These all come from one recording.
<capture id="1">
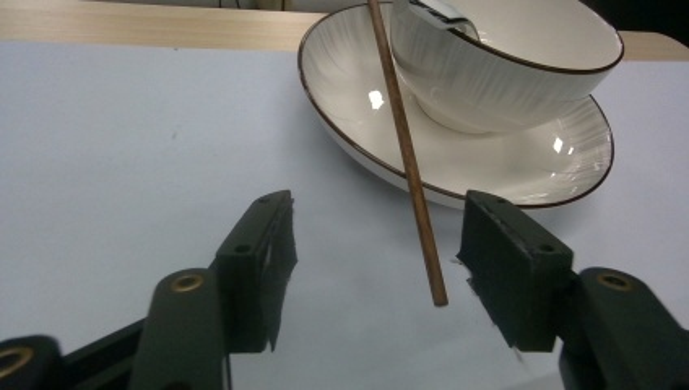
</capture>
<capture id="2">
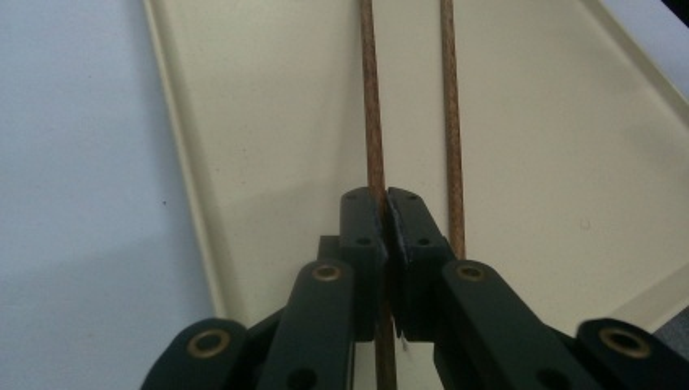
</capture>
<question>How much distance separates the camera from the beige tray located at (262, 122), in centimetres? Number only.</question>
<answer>14.5</answer>
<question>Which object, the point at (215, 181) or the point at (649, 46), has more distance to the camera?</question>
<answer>point at (649, 46)</answer>
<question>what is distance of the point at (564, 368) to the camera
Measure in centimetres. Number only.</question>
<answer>4.7</answer>
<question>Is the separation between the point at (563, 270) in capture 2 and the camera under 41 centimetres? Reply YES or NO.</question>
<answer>YES</answer>
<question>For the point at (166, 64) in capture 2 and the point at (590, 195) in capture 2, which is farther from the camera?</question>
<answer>point at (590, 195) in capture 2</answer>
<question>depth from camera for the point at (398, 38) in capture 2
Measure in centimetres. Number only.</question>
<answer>20.4</answer>
